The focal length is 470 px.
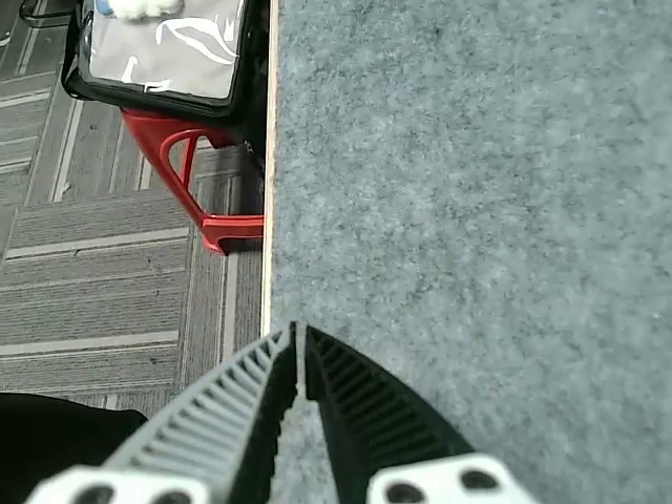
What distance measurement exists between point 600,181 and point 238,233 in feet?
3.72

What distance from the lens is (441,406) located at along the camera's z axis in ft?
0.51

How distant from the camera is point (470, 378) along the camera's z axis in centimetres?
15.7

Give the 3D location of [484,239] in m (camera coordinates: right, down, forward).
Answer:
(0.055, -0.004, 0.173)

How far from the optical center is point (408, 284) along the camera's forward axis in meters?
0.17

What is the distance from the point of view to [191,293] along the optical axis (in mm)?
1270

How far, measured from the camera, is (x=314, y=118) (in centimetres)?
21.3

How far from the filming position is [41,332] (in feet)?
4.34

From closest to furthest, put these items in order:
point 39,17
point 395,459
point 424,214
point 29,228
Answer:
point 395,459 → point 424,214 → point 29,228 → point 39,17

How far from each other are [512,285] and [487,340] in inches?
0.85

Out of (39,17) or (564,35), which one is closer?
(564,35)

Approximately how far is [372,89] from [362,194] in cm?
5.3

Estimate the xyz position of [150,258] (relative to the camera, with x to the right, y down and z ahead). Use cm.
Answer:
(-51.7, 2.0, 134.0)

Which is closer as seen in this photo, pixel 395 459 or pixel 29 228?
pixel 395 459

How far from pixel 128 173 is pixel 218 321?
1.977ft

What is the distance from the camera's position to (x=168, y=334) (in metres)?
1.24

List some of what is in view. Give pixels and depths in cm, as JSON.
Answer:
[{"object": "red chair leg", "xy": [176, 180], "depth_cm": 112.5}, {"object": "dark bag", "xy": [158, 47], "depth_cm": 72.1}]

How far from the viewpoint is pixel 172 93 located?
719 millimetres
